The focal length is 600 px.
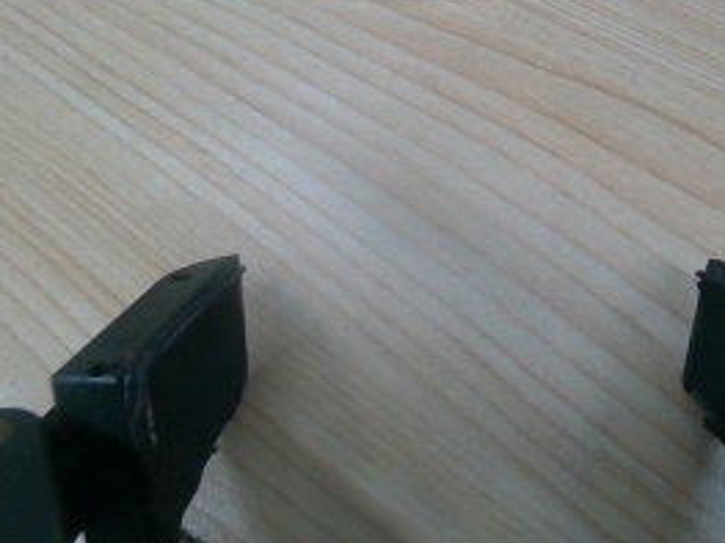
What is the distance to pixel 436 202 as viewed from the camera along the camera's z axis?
12.0 centimetres

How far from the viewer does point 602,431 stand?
0.10 meters

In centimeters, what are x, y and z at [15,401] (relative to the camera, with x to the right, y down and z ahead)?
(-6.0, 2.3, 10.9)

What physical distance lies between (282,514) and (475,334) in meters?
0.04

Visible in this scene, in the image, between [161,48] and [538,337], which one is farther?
[161,48]

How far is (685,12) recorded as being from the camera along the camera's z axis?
140 mm

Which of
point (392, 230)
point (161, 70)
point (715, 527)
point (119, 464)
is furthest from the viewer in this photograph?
point (161, 70)

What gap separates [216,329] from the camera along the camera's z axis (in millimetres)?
82

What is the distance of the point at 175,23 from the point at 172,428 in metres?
0.11

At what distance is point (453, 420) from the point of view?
0.10 meters

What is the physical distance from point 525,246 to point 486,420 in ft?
0.11

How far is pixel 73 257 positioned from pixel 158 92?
4.3 centimetres

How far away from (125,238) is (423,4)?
8.9 cm

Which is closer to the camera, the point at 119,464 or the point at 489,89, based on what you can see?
the point at 119,464

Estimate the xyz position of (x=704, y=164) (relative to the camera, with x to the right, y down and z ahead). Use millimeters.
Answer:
(72, -23, 120)

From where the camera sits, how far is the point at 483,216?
118 millimetres

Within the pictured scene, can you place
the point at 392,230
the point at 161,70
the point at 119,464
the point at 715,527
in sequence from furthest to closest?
the point at 161,70, the point at 392,230, the point at 715,527, the point at 119,464

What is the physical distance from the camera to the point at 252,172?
0.13 meters

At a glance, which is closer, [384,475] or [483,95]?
[384,475]

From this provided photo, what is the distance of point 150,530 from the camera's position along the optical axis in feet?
0.22

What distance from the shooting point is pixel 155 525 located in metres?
0.07

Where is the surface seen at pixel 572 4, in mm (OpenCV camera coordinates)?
(52, -66, 144)

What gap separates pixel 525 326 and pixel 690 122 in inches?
2.45
